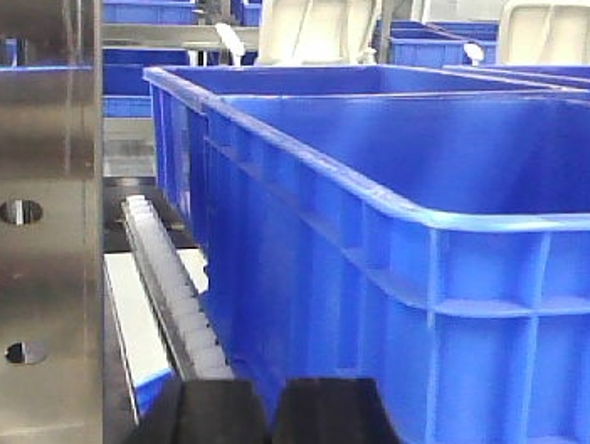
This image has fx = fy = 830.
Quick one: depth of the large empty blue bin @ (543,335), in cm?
26.1

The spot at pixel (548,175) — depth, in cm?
69.8

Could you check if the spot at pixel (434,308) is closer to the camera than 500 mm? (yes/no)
yes

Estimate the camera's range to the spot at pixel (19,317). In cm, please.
26.1

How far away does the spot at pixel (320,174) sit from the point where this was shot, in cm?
29.9

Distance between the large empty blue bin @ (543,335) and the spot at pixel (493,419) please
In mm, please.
32

